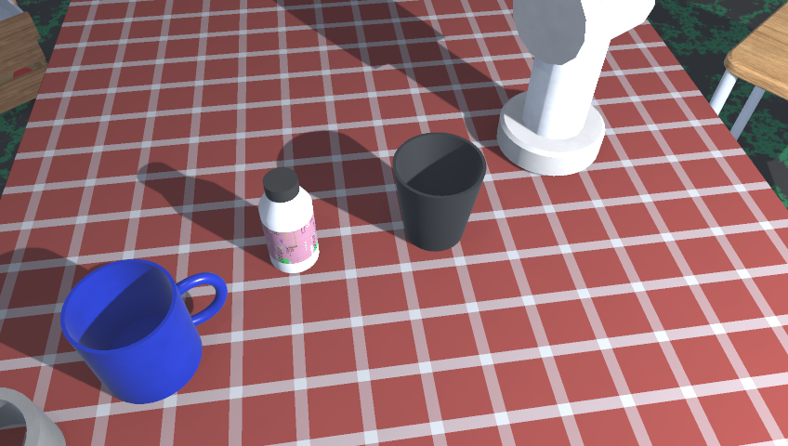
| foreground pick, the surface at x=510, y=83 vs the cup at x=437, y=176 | The cup at x=437, y=176. |
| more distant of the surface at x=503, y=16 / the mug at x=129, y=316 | The surface at x=503, y=16. |
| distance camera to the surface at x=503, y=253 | 0.611 m. |
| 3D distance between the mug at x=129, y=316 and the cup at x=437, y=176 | 0.313 m. |
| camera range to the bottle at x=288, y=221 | 0.539 m. |
